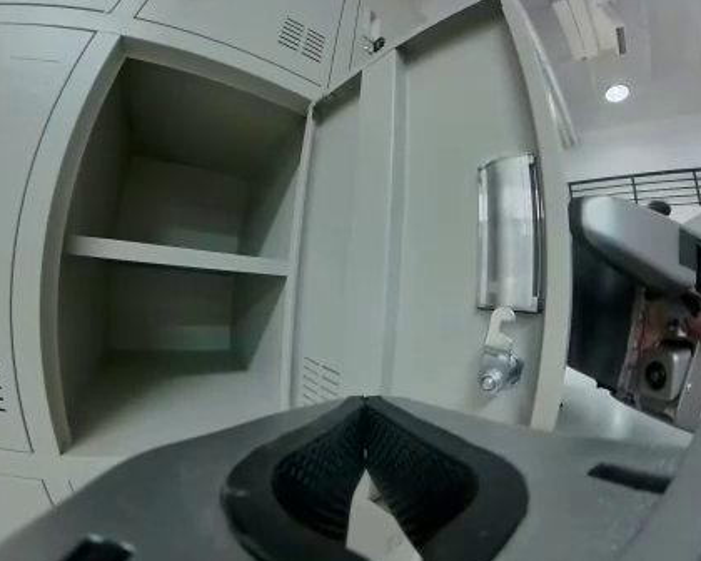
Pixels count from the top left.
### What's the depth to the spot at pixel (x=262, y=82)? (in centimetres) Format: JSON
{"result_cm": 25.0}

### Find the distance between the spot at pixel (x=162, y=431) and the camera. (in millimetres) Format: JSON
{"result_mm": 232}

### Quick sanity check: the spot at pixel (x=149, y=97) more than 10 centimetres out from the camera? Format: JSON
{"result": true}

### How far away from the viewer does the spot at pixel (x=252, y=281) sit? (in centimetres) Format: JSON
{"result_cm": 47.3}

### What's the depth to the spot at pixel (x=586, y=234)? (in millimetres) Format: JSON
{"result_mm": 83}

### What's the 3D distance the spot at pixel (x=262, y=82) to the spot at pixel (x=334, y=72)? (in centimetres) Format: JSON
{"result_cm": 11.7}

